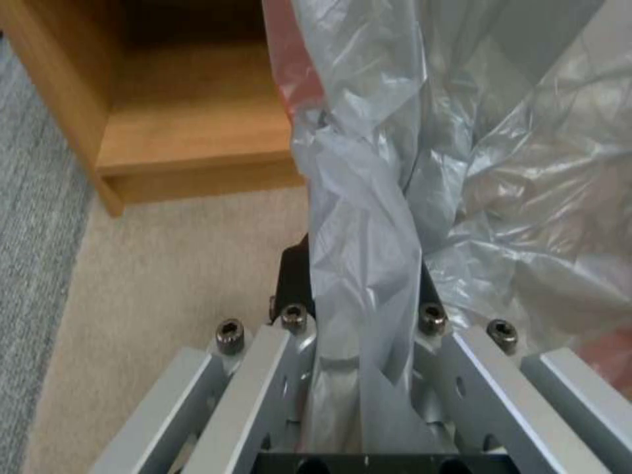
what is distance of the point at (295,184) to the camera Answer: 463 millimeters.
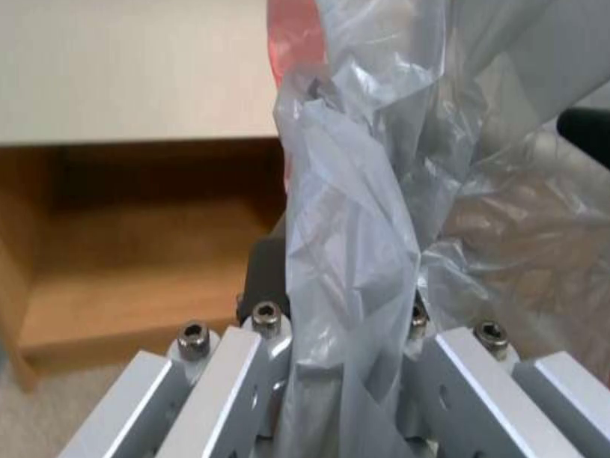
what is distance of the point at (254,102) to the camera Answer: 340 millimeters.
